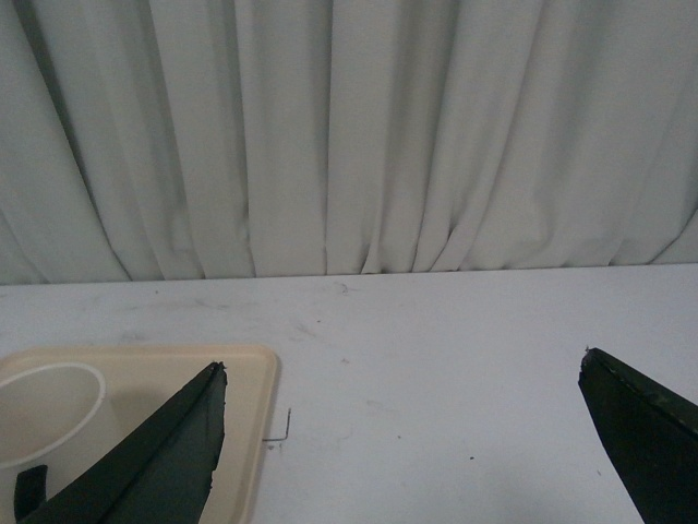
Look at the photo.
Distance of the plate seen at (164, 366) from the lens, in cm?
48.4
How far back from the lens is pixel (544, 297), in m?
0.590
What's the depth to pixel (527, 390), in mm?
451
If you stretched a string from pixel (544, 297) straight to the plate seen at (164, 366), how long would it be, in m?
0.490
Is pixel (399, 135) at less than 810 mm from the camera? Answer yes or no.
yes
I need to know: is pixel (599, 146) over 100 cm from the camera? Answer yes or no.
no
